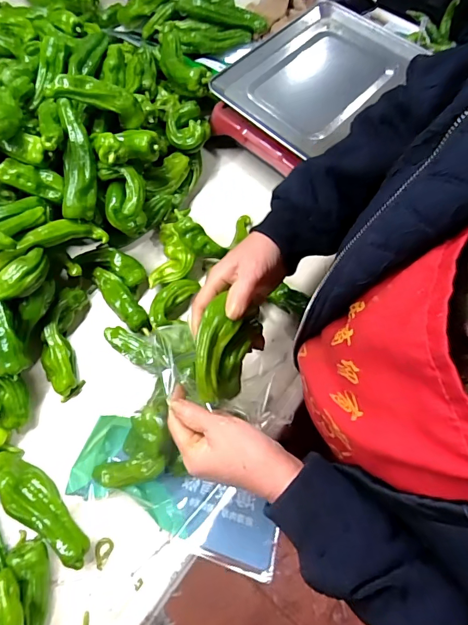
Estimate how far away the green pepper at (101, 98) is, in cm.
54.0
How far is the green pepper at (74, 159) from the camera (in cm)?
52.3
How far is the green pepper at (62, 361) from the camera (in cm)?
52.2
